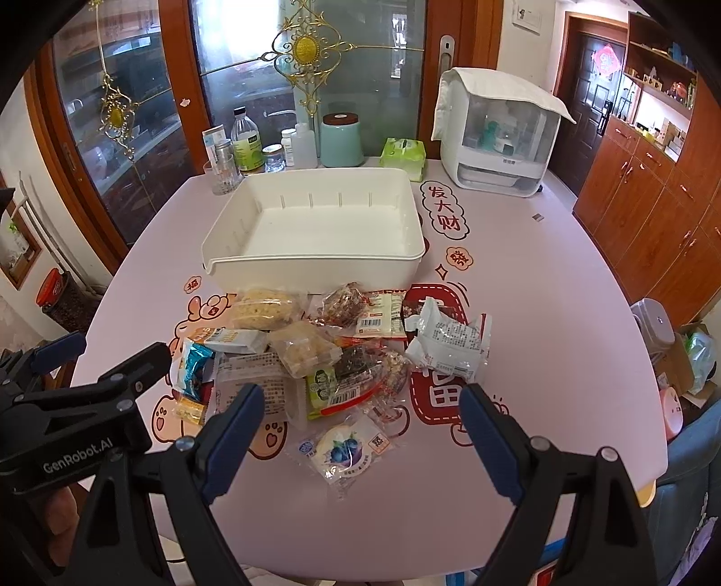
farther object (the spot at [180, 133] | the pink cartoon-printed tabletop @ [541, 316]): the spot at [180, 133]
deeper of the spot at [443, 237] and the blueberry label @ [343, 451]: the spot at [443, 237]
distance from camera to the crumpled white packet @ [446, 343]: 294 millimetres
